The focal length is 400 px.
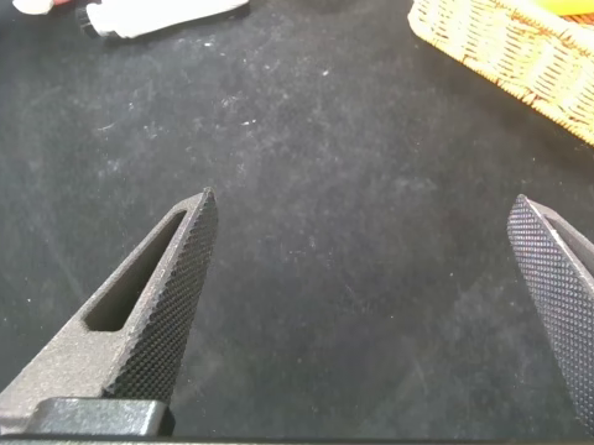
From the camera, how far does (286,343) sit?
24.3cm

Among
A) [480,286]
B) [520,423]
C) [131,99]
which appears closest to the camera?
[520,423]

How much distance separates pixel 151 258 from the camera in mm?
105

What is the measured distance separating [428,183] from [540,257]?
0.168 metres

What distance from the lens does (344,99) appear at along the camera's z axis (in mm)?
308

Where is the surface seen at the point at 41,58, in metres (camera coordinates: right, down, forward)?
(-0.240, -0.154, 0.400)

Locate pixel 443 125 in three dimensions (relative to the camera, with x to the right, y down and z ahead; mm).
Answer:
(106, -70, 281)

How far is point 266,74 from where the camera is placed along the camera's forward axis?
33.6 cm

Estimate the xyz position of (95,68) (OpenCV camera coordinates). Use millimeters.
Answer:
(-181, -140, 381)

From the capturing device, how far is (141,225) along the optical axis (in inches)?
11.81

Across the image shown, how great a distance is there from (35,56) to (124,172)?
183 millimetres

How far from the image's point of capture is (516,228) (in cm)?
12.0

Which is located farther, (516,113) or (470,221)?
(516,113)

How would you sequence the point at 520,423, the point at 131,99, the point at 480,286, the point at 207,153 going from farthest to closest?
the point at 131,99
the point at 207,153
the point at 480,286
the point at 520,423

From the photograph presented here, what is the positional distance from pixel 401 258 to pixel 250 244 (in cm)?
10.1

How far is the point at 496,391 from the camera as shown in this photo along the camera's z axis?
21.0cm

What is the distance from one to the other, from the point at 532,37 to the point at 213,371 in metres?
0.285

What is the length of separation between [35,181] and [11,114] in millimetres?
84

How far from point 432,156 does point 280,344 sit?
0.162 m

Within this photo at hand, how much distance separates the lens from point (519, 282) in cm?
23.0

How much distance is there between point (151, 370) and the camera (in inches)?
3.51

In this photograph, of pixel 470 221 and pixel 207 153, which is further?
pixel 207 153
